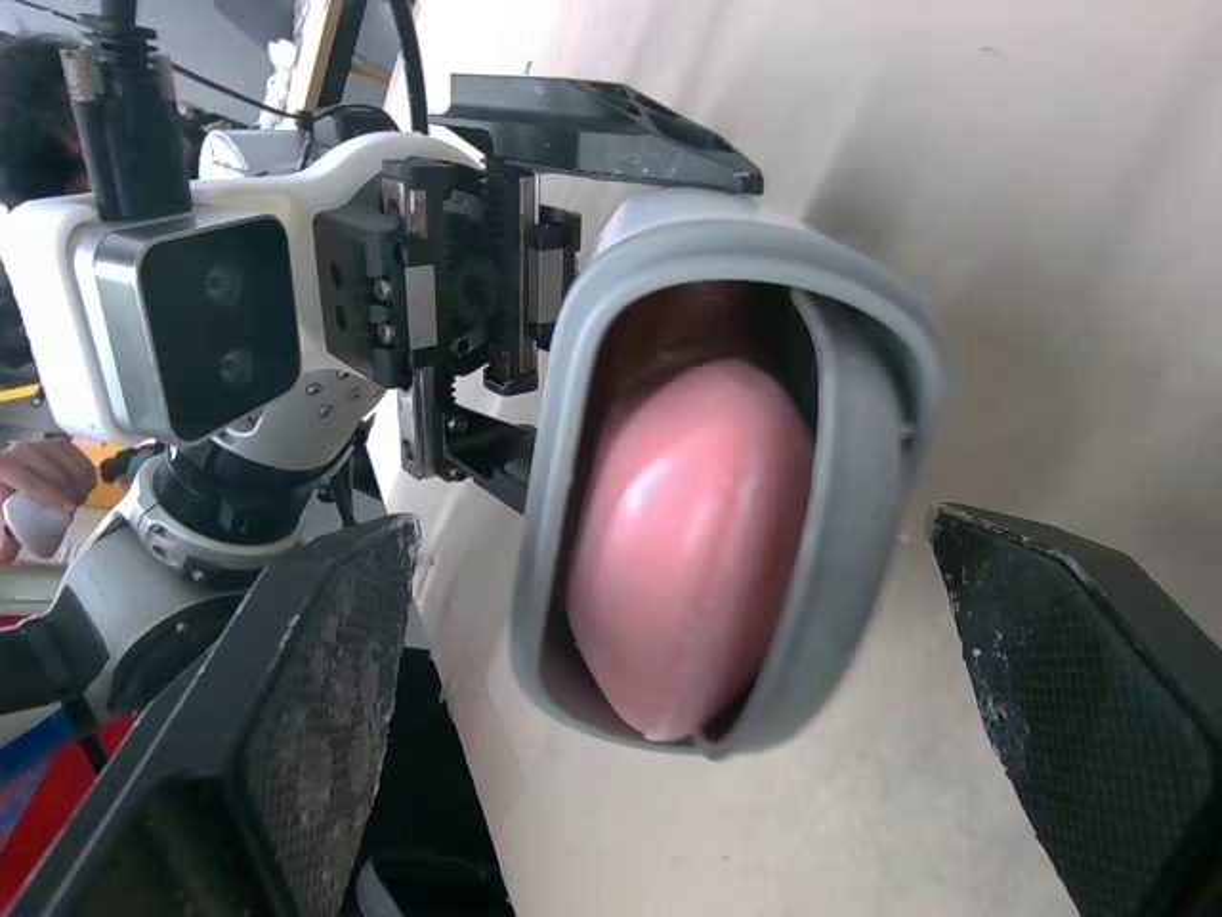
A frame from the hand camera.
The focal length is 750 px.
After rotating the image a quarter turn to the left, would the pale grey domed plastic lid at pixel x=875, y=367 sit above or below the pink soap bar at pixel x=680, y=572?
above
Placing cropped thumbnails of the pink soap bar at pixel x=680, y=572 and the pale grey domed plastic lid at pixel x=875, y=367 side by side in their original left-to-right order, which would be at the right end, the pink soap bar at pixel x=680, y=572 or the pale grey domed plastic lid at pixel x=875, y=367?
the pale grey domed plastic lid
